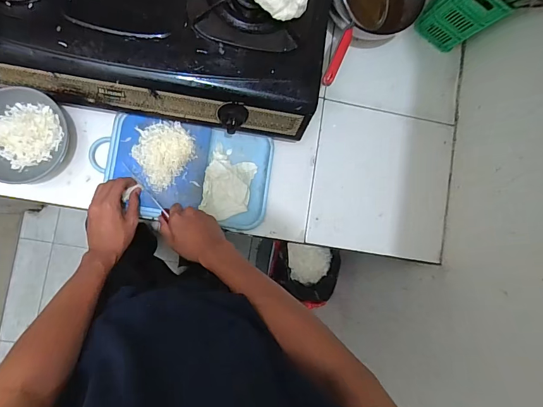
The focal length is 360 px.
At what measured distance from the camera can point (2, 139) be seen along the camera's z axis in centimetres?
57.2

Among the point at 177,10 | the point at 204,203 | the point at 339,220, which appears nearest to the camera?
the point at 177,10

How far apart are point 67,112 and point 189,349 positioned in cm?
50.9

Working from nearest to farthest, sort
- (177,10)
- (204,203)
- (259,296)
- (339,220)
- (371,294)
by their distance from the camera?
(259,296) < (177,10) < (204,203) < (339,220) < (371,294)

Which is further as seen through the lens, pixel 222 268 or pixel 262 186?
pixel 262 186

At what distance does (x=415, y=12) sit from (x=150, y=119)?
54.2 cm

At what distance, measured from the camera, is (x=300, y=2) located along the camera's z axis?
56.1 cm

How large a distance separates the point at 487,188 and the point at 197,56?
57.8 cm

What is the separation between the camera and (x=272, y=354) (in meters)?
0.39

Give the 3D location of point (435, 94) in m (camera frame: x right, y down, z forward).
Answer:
(0.345, -0.235, 0.815)

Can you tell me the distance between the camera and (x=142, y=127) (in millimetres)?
637

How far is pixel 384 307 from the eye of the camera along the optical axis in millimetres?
995

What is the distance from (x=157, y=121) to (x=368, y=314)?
771 millimetres

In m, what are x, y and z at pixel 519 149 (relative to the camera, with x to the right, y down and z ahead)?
(0.415, -0.093, 0.665)

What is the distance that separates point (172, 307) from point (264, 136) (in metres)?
0.39

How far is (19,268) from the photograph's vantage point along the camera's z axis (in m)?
1.28

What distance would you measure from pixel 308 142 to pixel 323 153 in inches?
1.50

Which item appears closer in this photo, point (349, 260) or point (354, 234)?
point (354, 234)

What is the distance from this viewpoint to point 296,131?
0.67 m

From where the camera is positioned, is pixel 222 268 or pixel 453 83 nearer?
pixel 222 268

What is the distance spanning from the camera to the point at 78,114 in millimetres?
634

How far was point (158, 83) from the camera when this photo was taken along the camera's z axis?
57.1 cm

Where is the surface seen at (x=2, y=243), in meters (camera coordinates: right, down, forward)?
(-0.938, 0.141, 1.165)
